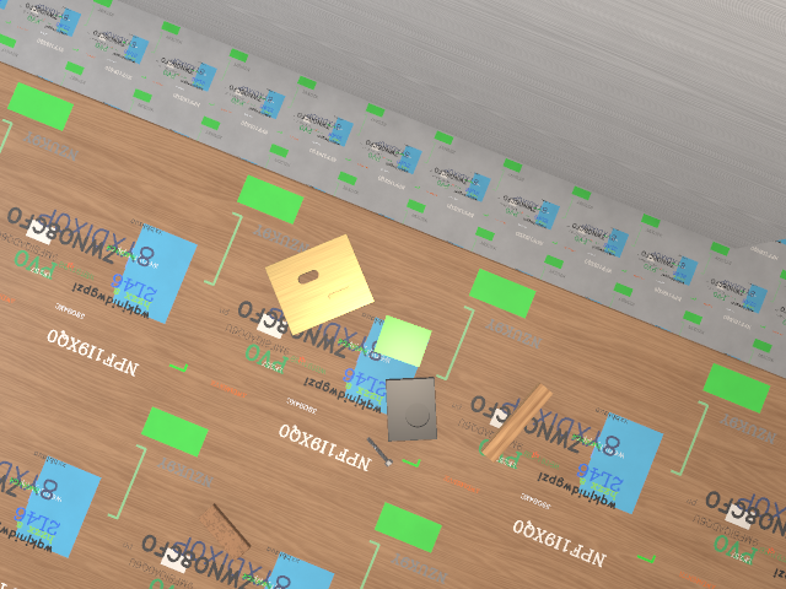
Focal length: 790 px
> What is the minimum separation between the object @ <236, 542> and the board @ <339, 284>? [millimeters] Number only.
207
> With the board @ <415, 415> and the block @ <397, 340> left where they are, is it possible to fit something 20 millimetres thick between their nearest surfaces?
nope
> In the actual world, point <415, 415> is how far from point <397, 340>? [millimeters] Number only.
90
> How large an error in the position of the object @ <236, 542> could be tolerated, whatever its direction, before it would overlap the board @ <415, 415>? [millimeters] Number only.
194
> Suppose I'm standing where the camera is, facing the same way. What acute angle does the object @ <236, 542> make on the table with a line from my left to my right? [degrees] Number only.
49
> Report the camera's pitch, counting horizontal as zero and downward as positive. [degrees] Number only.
88
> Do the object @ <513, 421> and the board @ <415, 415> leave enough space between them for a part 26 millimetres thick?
yep
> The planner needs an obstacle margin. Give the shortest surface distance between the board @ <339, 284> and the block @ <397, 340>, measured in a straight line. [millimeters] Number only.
20
